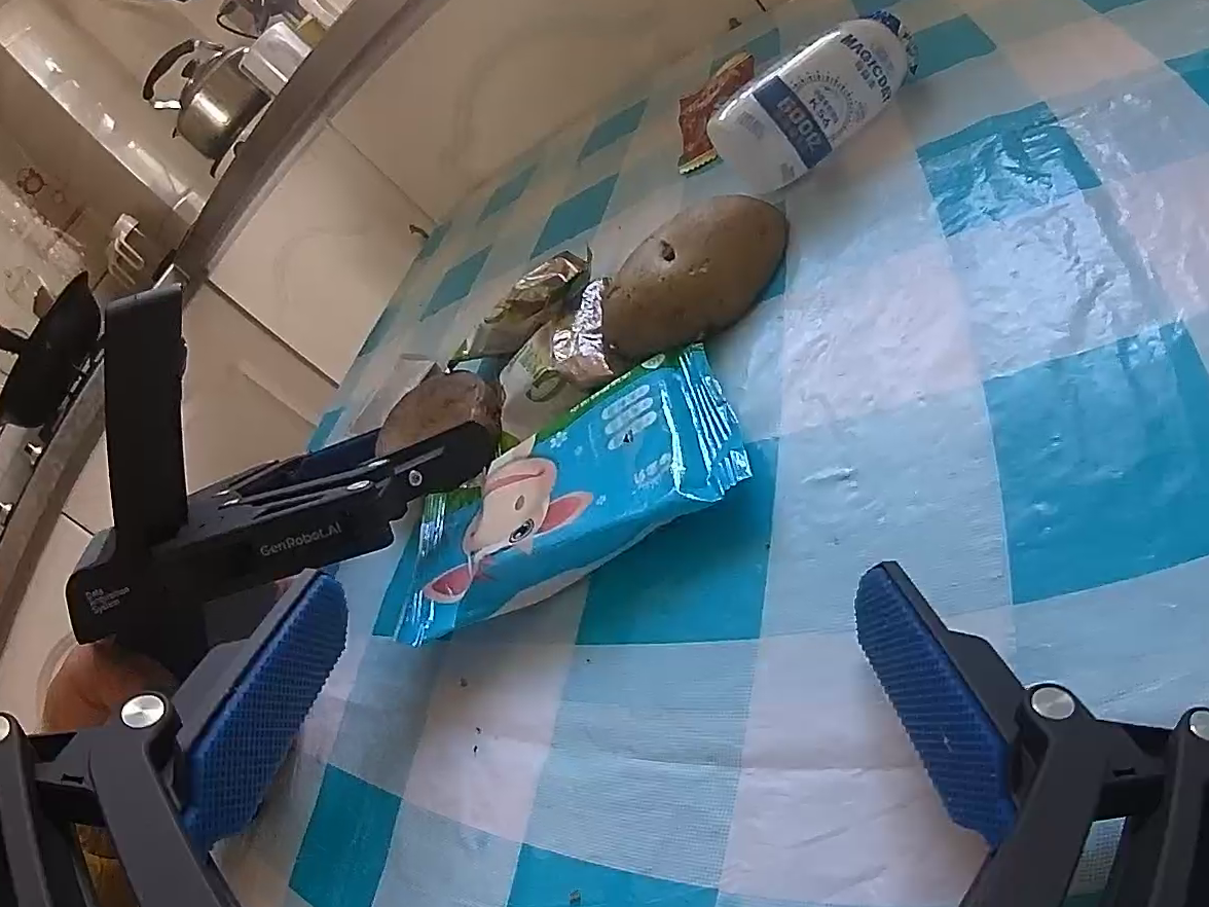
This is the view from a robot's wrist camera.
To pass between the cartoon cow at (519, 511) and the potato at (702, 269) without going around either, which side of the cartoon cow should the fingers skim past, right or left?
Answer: Right
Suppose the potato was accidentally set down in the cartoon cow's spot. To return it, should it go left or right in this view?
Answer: Right
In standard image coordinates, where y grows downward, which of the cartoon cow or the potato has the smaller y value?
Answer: The potato
